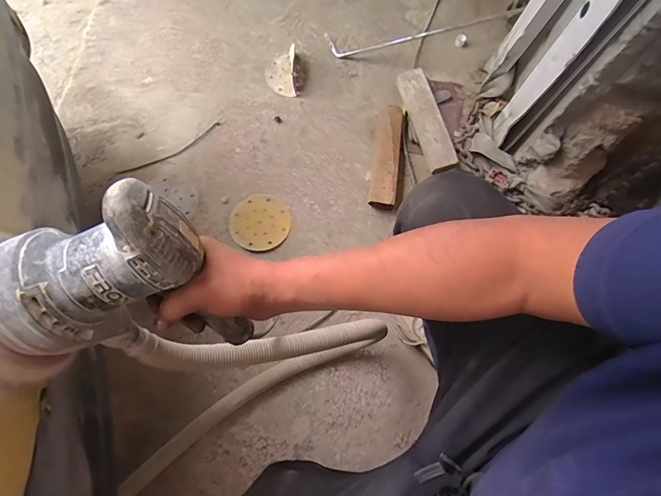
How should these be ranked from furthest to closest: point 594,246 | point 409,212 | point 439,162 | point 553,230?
point 439,162
point 409,212
point 553,230
point 594,246

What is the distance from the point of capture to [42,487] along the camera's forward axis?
35.0 centimetres

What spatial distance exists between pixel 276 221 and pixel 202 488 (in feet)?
1.905

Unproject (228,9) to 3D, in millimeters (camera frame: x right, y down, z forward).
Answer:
(-298, -696, 1110)

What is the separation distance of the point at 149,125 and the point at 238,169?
28.6 centimetres

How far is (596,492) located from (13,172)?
0.594 m

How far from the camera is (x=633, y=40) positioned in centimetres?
58.8

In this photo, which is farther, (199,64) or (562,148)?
(199,64)

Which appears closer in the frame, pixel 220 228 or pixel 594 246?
pixel 594 246

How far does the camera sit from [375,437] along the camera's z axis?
0.786 meters

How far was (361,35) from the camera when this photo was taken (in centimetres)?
108.7

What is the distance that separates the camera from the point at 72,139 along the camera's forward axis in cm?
98.5

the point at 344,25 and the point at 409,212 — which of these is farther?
the point at 344,25

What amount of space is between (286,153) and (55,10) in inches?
33.47

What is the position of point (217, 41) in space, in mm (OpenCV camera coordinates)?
(-320, -586, 1077)

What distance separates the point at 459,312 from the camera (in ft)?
1.160

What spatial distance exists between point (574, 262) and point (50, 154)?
0.638 meters

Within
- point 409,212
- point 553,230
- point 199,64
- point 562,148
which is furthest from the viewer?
point 199,64

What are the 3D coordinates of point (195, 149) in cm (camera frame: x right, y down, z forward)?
(-34.5, -25.2, 97.3)

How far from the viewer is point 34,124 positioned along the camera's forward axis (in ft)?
1.689

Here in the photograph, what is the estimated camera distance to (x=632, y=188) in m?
0.828

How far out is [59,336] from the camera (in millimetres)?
323

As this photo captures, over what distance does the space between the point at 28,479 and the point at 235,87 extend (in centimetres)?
95.4
